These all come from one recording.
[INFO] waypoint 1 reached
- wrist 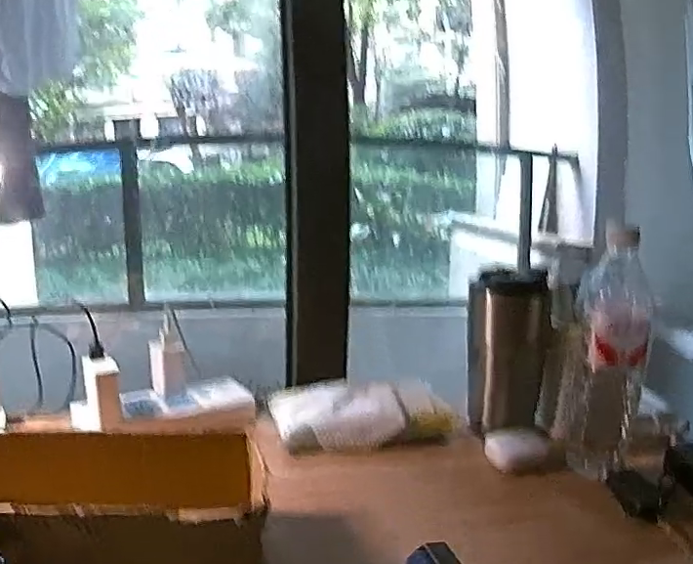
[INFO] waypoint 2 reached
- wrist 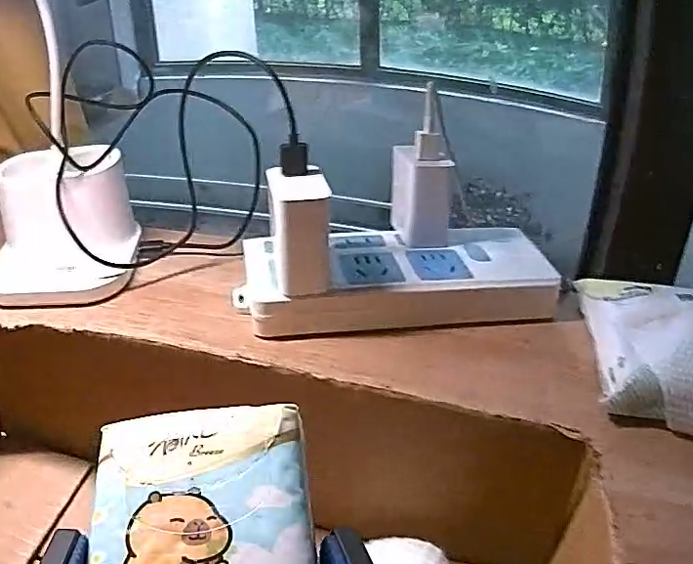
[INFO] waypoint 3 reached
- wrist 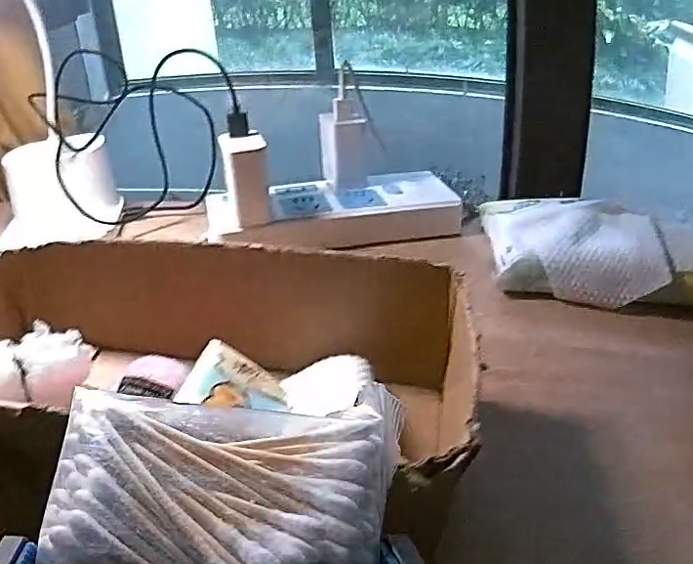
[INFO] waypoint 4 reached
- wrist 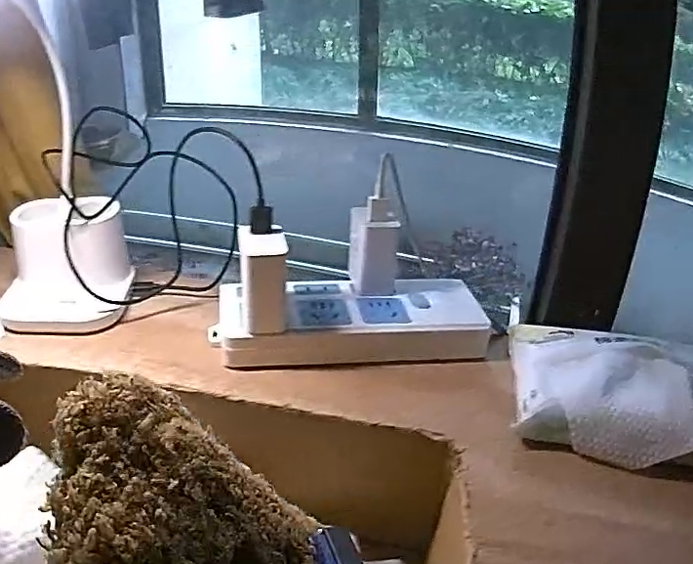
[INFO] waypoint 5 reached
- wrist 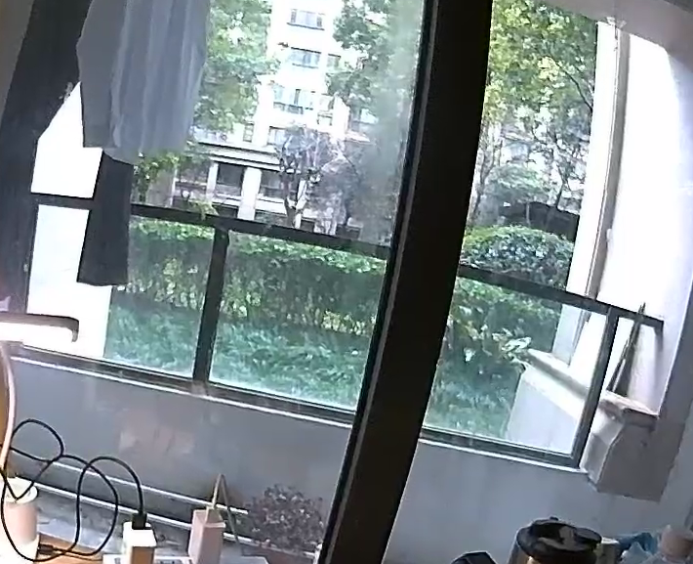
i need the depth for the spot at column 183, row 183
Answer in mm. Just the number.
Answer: 812
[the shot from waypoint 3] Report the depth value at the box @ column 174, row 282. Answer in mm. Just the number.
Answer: 308
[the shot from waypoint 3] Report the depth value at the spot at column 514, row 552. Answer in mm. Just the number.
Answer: 223
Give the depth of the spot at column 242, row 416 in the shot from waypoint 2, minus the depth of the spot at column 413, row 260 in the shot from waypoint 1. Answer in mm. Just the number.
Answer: -2365
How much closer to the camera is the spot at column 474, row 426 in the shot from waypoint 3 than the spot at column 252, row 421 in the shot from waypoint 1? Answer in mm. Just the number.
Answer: 439
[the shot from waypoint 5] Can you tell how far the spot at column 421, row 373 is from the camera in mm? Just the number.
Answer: 677
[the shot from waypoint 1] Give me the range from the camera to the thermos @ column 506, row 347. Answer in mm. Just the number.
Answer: 583
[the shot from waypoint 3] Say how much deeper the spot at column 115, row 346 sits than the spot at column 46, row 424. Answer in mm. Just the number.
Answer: 139
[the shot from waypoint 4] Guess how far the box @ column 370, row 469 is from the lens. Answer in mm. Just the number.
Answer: 259
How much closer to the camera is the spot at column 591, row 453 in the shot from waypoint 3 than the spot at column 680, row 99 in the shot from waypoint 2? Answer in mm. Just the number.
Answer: 101
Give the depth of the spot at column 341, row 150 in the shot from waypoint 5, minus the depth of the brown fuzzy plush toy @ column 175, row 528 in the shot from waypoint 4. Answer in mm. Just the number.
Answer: 724
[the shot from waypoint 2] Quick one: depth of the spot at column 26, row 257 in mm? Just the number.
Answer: 369
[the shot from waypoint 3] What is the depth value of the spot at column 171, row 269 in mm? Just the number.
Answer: 306
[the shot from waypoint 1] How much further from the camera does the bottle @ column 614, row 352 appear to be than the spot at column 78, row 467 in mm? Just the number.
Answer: 70
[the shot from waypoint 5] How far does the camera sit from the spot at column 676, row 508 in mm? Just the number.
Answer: 2011
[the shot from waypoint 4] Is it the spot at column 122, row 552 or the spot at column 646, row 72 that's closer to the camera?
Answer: spot at column 122, row 552
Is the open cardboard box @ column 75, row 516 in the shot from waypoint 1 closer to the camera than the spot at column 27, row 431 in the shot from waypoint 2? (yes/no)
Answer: No
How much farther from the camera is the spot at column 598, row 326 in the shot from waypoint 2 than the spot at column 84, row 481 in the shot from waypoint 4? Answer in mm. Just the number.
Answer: 240
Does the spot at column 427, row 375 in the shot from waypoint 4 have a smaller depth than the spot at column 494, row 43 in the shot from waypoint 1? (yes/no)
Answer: Yes
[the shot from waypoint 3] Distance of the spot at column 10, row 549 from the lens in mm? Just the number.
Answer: 89
